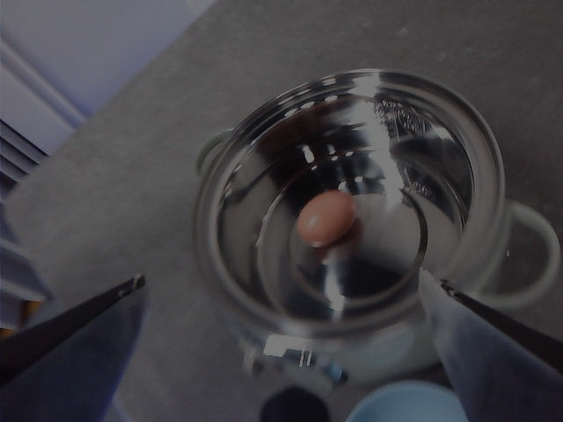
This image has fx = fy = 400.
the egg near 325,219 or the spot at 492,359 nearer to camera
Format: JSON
{"estimate": "spot at 492,359"}

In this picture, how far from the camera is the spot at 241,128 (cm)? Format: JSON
{"estimate_cm": 36.3}

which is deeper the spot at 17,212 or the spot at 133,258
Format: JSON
{"estimate": "spot at 17,212"}

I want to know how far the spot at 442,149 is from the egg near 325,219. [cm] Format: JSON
{"estimate_cm": 10.9}

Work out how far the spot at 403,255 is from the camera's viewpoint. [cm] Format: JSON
{"estimate_cm": 34.8}

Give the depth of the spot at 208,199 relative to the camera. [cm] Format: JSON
{"estimate_cm": 33.9}

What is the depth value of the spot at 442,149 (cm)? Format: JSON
{"estimate_cm": 31.3}

